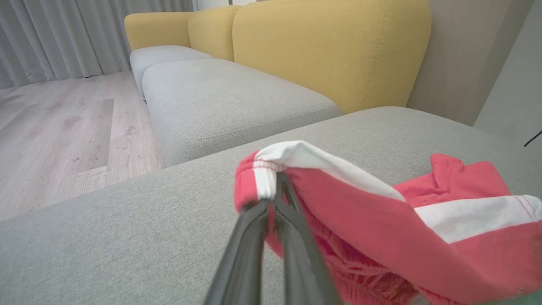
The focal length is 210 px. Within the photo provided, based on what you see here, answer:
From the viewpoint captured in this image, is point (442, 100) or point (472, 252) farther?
point (442, 100)

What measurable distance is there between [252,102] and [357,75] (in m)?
0.364

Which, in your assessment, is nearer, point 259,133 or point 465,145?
point 465,145

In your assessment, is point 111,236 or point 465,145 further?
point 465,145

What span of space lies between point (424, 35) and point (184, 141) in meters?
0.839

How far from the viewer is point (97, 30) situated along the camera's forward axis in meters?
2.574

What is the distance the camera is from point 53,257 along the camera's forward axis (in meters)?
0.189

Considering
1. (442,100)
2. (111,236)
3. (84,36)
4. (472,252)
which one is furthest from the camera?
(84,36)

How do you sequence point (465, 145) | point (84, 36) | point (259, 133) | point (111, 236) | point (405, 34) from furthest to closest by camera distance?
1. point (84, 36)
2. point (405, 34)
3. point (259, 133)
4. point (465, 145)
5. point (111, 236)

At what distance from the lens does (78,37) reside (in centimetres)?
247.6

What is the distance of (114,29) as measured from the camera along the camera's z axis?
2659 mm

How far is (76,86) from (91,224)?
294.4 centimetres

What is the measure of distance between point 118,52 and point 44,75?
35.85 inches

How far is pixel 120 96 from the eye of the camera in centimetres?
189.7

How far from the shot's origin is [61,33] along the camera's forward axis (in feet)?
7.810

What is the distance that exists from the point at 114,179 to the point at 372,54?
1.105m

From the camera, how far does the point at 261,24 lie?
3.666 ft

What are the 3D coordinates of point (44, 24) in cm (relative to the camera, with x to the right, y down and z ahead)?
(-264.1, -149.4, 227.9)

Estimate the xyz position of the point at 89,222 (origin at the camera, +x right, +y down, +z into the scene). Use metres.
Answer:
(-0.212, 0.081, 0.230)

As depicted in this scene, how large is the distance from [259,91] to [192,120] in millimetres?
267

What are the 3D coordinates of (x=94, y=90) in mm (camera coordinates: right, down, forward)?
(-1804, -636, 2088)

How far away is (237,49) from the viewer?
1429mm

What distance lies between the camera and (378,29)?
0.622 meters
